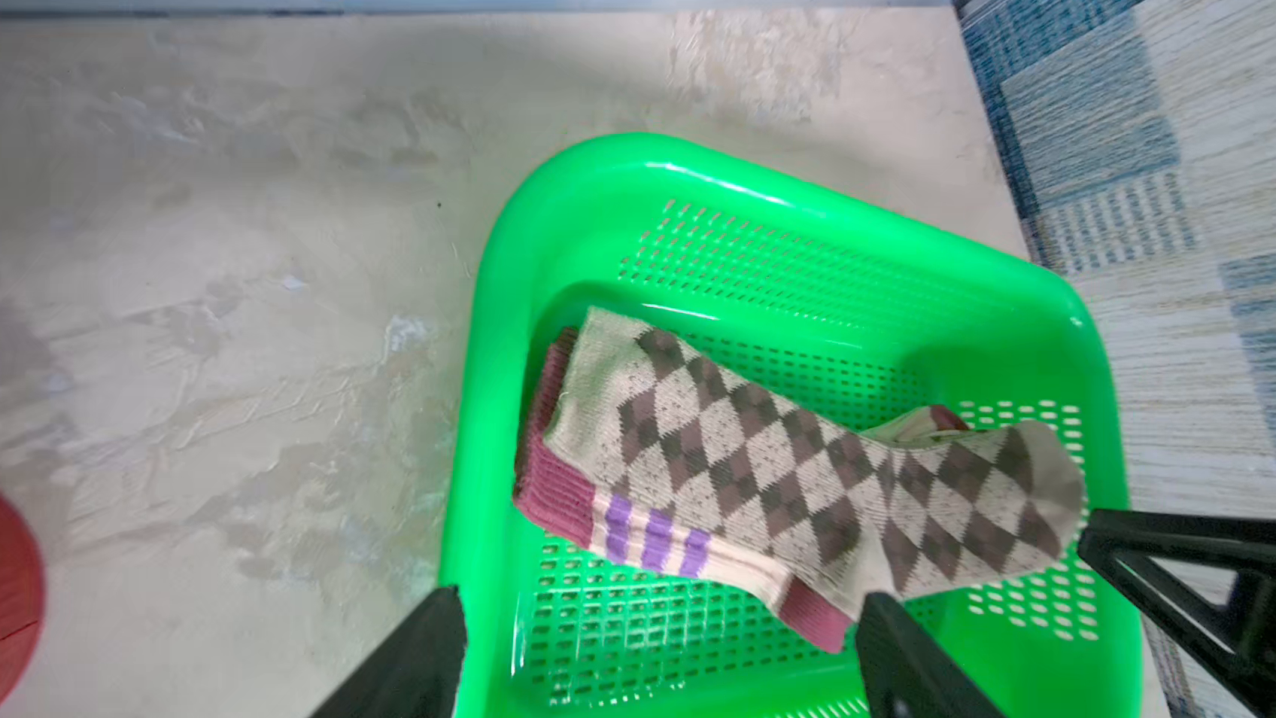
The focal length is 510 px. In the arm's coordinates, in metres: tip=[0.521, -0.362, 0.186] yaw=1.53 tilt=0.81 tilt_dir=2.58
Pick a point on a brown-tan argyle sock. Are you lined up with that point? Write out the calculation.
Brown-tan argyle sock: pixel (797, 463)
Going straight down, the gripper lands at: (543, 534)
Error right in the picture ≈ 0.124 m
Error up in the picture ≈ 0.023 m
Picture right, in the arm's axes = (cos(yaw), sin(yaw)) = (cos(1.53), sin(1.53)) = (0.041, 0.999)
Picture up, in the arm's axes = (-sin(yaw), cos(yaw)) = (-0.999, 0.041)
Move = error right · picture right + error up · picture up = 0.124 · (0.041, 0.999) + 0.023 · (-0.999, 0.041) = (-0.018, 0.125) m
Goal = tip + move = (0.521, -0.362) + (-0.018, 0.125) = (0.503, -0.237) m
Distance to move = √((-0.018)² + 0.125²) = 0.126 m
Lined up (within 0.02 m)? 0.126 ≥ 0.02, so no
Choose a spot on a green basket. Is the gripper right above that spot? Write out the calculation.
Green basket: pixel (477, 439)
Going straight down, the gripper lands at: (543, 534)
Error right in the picture ≈ -0.031 m
Error up in the picture ≈ 0.032 m
Picture right, in the arm's axes = (cos(yaw), sin(yaw)) = (cos(1.53), sin(1.53)) = (0.041, 0.999)
Picture up, in the arm's axes = (-sin(yaw), cos(yaw)) = (-0.999, 0.041)
Move = error right · picture right + error up · picture up = -0.031 · (0.041, 0.999) + 0.032 · (-0.999, 0.041) = (-0.033, -0.030) m
Goal = tip + move = (0.521, -0.362) + (-0.033, -0.030) = (0.488, -0.392) m
Distance to move = √((-0.033)² + (-0.030)²) = 0.045 m
Lined up (within 0.02 m)? 0.045 ≥ 0.02, so no
